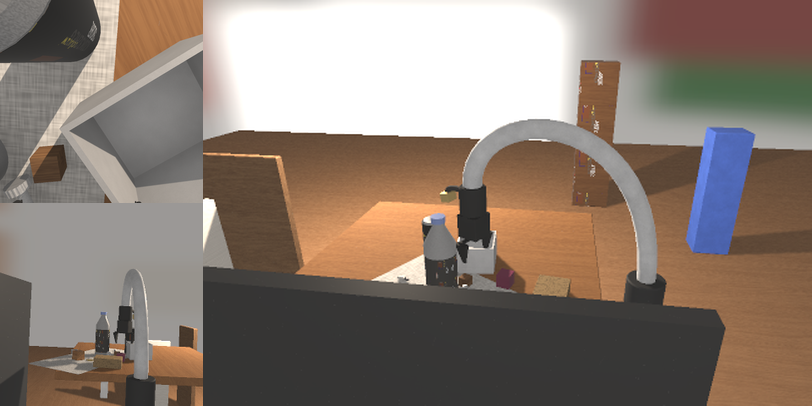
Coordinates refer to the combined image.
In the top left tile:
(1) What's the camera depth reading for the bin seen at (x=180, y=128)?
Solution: roughly 17.6 centimeters
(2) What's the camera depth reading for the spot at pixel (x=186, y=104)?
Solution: roughly 17.1 centimeters
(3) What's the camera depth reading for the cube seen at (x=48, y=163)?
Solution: roughly 16.7 centimeters
